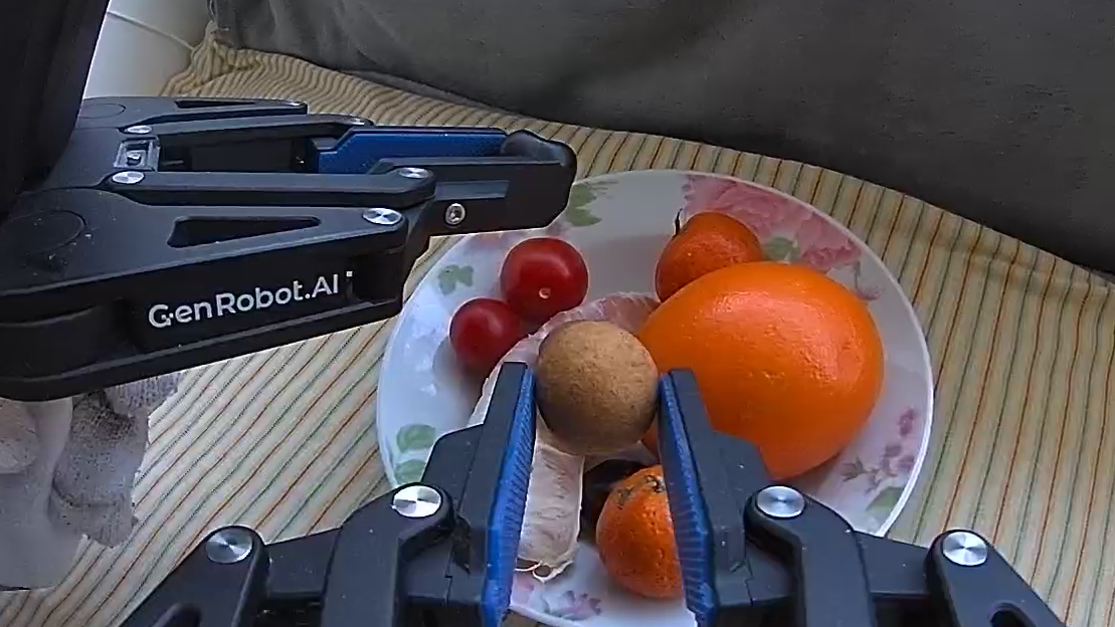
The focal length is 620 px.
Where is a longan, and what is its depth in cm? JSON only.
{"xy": [596, 388], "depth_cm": 11.4}
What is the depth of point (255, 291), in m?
0.082
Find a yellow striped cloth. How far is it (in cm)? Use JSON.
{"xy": [1089, 448], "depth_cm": 16.1}
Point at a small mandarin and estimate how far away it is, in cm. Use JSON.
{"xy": [707, 247], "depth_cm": 20.6}
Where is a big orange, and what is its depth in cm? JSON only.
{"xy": [762, 363], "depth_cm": 14.9}
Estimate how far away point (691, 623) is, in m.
0.128
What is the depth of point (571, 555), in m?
0.150
